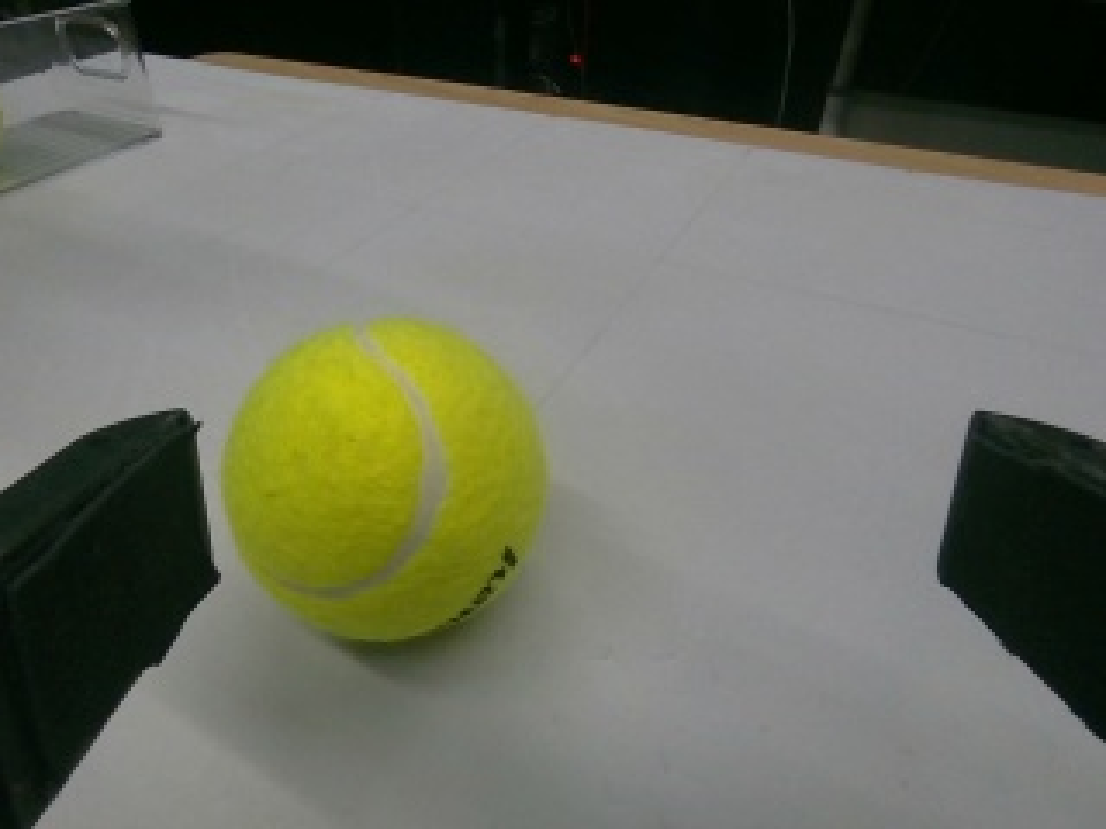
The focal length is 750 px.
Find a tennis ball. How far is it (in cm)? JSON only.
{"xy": [381, 461], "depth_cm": 12.9}
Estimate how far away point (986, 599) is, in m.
0.084
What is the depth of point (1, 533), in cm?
6.2
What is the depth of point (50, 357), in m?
0.255
